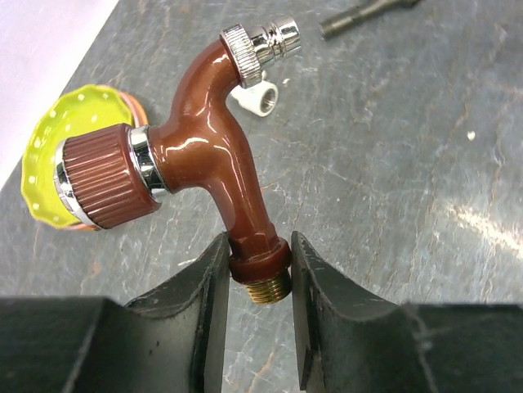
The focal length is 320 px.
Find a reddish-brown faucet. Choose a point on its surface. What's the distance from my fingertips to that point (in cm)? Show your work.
Where the fingertips would meet: pixel (262, 237), depth: about 14.9 cm
Reddish-brown faucet: pixel (113, 169), depth: about 11.0 cm
Ahead = object depth - fingertip depth = 11.0 - 14.9 = -3.9 cm
Right of the fingertips: about -5.1 cm
Down from the fingertips: about -2.8 cm
Distance = sqrt(ahead^2 + right^2 + down^2) = sqrt((-3.9)^2 + (-5.1)^2 + (-2.8)^2) = 7.0 cm
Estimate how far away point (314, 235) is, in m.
0.33
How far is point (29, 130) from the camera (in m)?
0.54
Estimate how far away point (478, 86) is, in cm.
30.1
